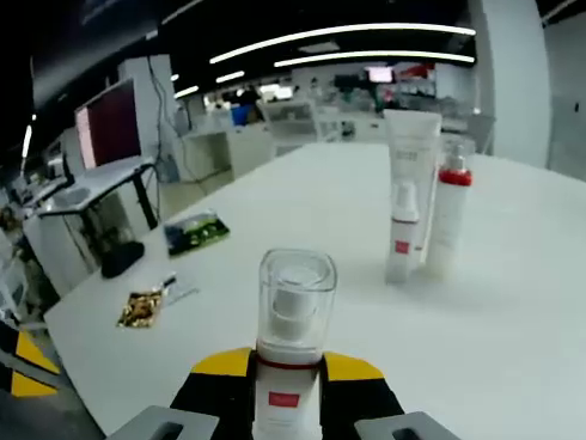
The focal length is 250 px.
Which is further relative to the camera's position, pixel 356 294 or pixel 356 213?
pixel 356 213

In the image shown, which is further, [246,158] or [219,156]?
[219,156]

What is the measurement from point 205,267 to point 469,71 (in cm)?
572.7

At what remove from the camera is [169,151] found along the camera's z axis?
3573mm

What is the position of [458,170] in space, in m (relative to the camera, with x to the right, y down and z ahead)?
(0.168, -0.053, 0.215)

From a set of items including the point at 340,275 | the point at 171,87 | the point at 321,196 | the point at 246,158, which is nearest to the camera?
the point at 340,275

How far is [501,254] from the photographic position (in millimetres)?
282

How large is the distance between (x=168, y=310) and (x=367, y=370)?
27.5 centimetres

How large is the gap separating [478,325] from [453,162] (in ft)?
0.560

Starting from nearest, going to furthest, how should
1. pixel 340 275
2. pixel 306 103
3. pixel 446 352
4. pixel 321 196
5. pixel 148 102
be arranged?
1. pixel 446 352
2. pixel 340 275
3. pixel 321 196
4. pixel 306 103
5. pixel 148 102

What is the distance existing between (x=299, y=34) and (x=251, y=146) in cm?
295.1

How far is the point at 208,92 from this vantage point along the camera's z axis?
15.469 feet

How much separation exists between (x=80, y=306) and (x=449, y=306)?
0.523m

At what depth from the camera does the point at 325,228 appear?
16.25 inches

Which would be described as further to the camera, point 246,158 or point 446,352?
point 246,158

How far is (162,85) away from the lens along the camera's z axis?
353.3 cm

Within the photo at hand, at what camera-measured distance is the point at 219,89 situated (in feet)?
15.743

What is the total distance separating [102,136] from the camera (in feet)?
1.866

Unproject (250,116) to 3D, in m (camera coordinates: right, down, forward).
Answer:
(-0.502, -1.248, 2.838)

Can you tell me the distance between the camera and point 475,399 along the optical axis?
0.414 ft

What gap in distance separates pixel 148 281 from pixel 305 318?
345 mm

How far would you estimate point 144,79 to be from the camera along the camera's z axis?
3.209 meters

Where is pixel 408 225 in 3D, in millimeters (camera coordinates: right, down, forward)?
(116, 4, 236)
